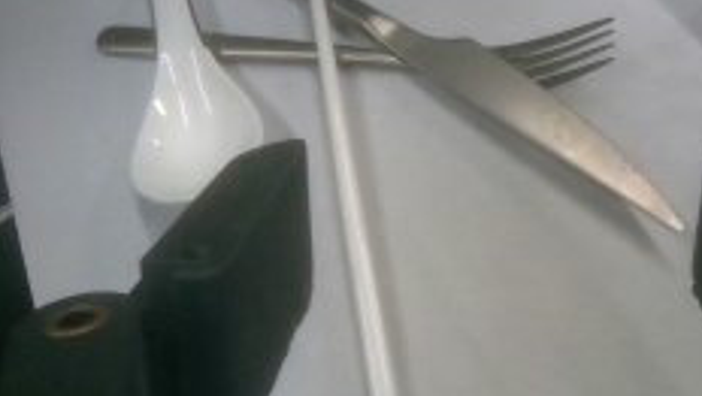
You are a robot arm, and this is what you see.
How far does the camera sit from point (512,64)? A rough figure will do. Its depth is about 0.22 meters.
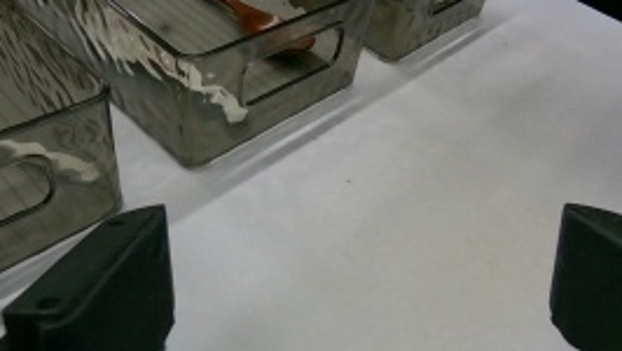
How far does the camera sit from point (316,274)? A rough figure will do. Its depth is about 0.26 meters.
